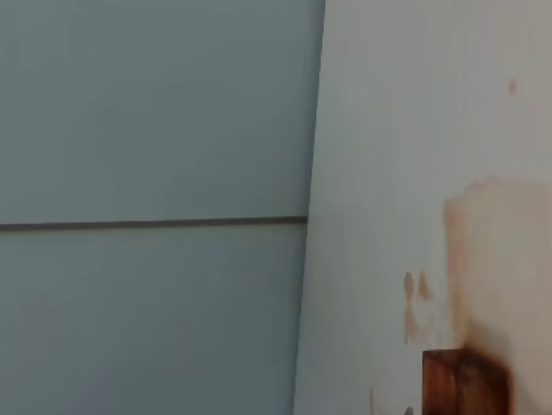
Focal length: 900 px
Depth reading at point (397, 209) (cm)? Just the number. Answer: 37.5
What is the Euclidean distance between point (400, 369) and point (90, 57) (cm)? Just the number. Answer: 23.8
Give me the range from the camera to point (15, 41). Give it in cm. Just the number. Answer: 47.4
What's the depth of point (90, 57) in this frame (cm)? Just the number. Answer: 48.4
